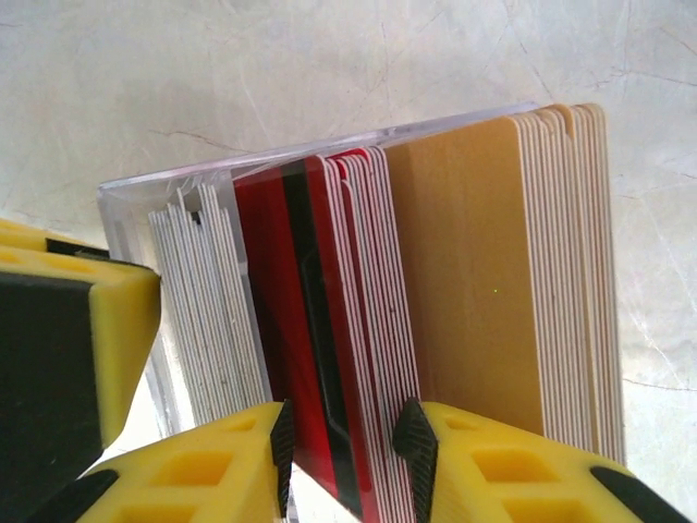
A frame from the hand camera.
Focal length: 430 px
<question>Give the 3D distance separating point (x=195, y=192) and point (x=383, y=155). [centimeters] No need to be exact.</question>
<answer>Around 4 centimeters.</answer>
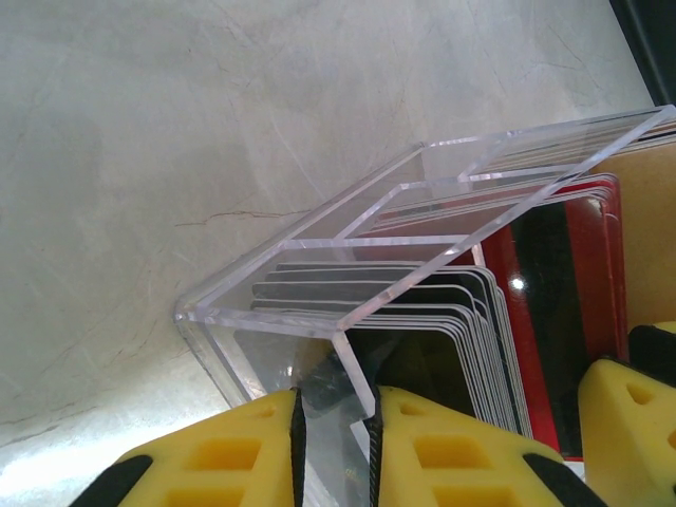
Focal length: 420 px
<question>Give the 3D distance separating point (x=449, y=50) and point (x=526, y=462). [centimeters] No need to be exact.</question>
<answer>Around 13 centimeters.</answer>
